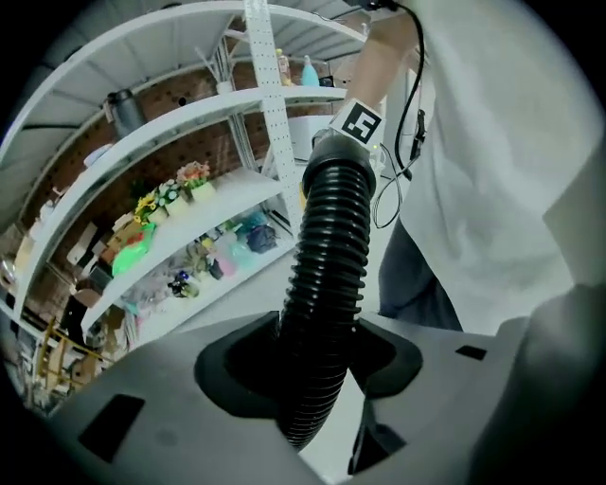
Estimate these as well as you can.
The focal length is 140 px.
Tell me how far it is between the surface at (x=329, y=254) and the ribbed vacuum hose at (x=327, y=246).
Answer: roughly 0.5 cm
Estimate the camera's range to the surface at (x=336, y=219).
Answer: roughly 9.6 cm
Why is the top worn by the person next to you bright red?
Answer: The person's top isn't red; it is white.
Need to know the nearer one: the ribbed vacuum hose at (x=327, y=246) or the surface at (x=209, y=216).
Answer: the ribbed vacuum hose at (x=327, y=246)
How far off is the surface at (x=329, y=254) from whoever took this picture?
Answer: roughly 9.2 cm
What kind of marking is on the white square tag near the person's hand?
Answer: A black-and-white square marker pattern
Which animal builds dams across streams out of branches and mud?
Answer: Beavers build dams out of branches and mud.
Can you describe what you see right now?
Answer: I see a black ribbed hose between my gripper's jaws, a person in a white top and dark trousers on the right, and white shelves holding flowers, bottles and other items against a brick wall on the left.
